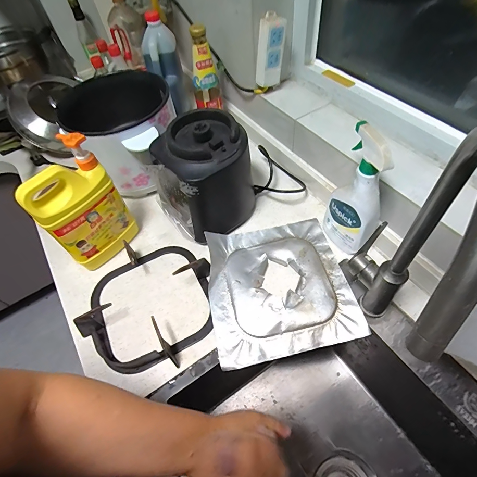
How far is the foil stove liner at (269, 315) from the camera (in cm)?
56.9
